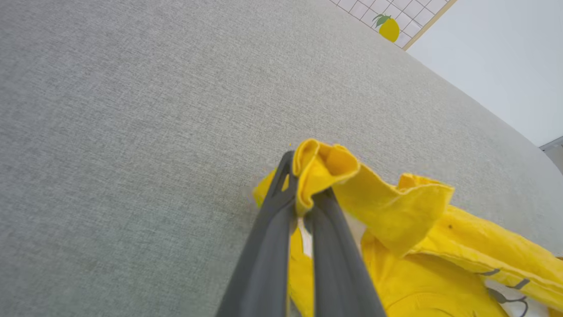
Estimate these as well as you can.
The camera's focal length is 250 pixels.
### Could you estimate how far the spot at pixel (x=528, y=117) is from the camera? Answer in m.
It's roughly 1.165 m from the lens.

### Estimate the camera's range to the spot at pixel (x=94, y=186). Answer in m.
Its depth is about 0.138 m.

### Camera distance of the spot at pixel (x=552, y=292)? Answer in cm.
About 18.9 cm from the camera.

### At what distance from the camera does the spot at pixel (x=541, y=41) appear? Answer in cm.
It's 84.3 cm away.

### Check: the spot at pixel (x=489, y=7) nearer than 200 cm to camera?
yep

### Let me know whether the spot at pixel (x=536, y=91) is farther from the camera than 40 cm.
yep

